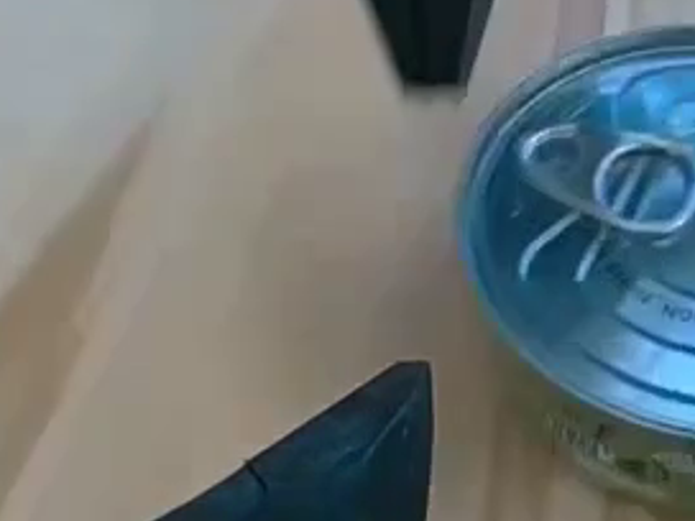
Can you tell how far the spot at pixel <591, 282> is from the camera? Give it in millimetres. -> Approx. 130 mm.
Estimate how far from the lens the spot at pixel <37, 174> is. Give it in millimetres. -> Approx. 203 mm.
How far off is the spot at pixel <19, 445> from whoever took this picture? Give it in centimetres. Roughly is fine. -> Approx. 16 cm.
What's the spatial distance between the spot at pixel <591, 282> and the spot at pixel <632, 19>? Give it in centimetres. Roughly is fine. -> Approx. 9 cm.
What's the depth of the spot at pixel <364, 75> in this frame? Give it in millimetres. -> Approx. 200 mm.
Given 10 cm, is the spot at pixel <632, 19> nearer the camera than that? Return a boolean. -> False
